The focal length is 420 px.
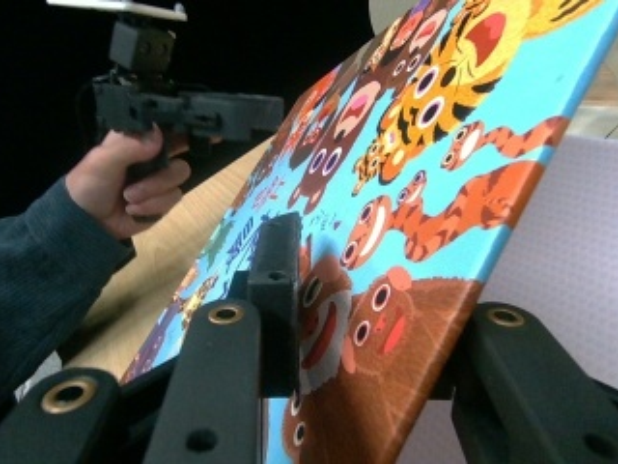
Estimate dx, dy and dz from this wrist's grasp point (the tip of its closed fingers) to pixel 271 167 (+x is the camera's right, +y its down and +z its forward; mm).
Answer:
(-28, -45, 136)

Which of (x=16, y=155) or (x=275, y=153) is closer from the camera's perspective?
(x=275, y=153)

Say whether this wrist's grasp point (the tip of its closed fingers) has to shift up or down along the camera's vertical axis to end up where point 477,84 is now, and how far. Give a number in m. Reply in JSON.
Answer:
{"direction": "up", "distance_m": 0.036}

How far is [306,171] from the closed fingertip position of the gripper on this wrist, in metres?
0.083

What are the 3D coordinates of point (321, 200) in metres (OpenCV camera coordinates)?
(0.004, -0.012, 0.153)

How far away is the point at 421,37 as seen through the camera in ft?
0.465

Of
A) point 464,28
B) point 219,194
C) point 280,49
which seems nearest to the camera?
point 464,28

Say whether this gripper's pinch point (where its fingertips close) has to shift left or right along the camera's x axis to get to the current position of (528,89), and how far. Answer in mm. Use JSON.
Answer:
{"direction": "right", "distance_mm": 31}

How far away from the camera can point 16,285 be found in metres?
0.326

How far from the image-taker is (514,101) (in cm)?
7.3

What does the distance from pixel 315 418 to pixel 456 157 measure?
56mm

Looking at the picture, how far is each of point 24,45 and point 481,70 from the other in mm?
912

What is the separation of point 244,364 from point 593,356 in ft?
0.652

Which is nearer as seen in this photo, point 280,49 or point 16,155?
point 16,155

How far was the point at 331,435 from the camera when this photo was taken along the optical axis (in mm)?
72

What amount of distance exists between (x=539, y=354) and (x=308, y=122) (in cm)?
18.8

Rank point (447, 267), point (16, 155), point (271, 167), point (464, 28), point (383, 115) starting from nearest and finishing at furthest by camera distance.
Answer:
point (447, 267) → point (464, 28) → point (383, 115) → point (271, 167) → point (16, 155)

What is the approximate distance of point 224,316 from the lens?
0.075 metres

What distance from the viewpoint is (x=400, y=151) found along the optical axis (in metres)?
0.101

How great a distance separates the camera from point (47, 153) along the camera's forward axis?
0.834 m

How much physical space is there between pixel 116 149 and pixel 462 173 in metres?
0.282

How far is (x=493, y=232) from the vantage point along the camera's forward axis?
63mm

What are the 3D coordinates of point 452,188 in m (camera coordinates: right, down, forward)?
(0.026, -0.008, 0.076)

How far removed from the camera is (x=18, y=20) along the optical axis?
72.5cm

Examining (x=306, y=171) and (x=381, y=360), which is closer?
(x=381, y=360)

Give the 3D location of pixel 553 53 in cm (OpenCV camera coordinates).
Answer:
(4.1, -3.0, 7.1)

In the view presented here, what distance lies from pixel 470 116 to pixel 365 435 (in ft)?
0.199
